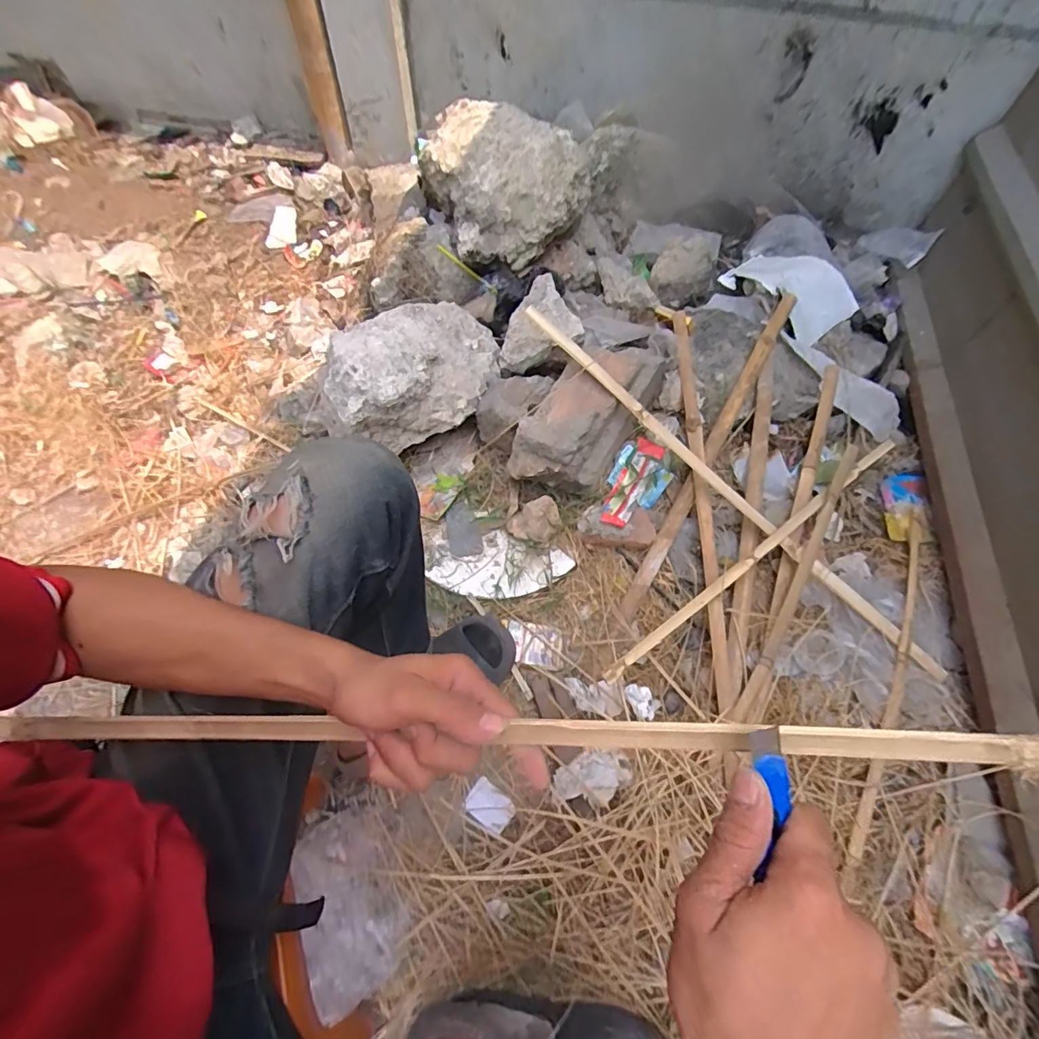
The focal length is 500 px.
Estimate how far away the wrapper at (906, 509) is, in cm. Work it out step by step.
Edges: (898, 473), (907, 542)
Real size ≈ 13.3 cm
Apparent size = √((907 - 898)² + (542 - 473)²) = 70 px
Distance from the camera = focal length × real size / apparent size = 500 × 13.3 / 70 = 95.0 cm
